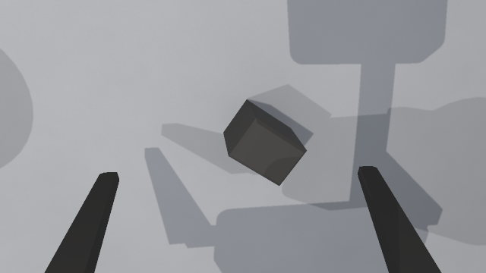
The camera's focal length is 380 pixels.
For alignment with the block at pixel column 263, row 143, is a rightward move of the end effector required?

Yep.

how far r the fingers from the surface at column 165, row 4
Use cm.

8.2

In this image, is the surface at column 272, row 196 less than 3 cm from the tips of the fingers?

Nope.

